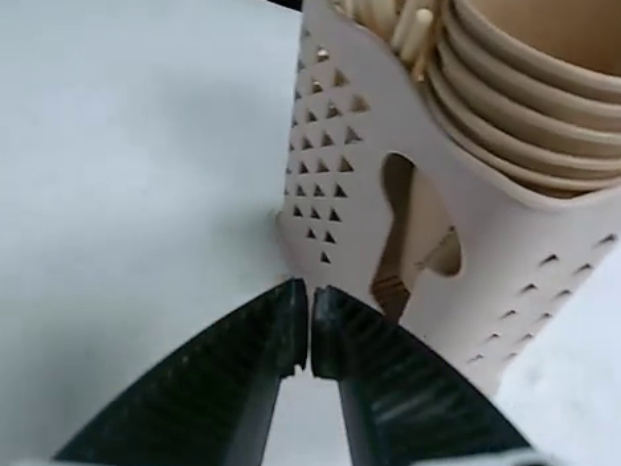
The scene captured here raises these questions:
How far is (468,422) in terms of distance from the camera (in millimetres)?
91

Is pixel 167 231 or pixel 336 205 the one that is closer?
pixel 336 205

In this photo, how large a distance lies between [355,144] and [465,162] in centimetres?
5.8

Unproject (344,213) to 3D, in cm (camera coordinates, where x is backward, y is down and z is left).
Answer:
(-23.2, -0.7, -1.3)

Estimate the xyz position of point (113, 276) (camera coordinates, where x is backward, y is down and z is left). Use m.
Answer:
(-0.310, 0.021, 0.099)

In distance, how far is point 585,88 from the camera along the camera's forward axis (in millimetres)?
133

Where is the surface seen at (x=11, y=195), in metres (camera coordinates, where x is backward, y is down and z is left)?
(-0.335, -0.021, 0.163)

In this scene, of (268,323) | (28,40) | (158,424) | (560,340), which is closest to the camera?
(158,424)

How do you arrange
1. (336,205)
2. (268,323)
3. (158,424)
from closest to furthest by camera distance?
(158,424)
(268,323)
(336,205)

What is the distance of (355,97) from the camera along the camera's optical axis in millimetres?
201

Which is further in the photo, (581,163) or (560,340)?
(560,340)

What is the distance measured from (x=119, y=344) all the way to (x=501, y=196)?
0.202 metres

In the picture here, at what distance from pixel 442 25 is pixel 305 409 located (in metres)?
0.184

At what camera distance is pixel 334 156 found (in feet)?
0.737

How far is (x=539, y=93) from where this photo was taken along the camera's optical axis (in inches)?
5.44

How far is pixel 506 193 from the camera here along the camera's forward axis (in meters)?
0.150

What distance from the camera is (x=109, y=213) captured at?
0.334 metres

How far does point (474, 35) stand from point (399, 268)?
94mm

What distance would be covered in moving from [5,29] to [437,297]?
0.385 meters

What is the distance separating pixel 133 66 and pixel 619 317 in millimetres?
345

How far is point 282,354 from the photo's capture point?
0.118m

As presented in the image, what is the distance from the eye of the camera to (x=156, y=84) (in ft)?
1.342

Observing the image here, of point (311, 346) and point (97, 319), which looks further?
point (97, 319)
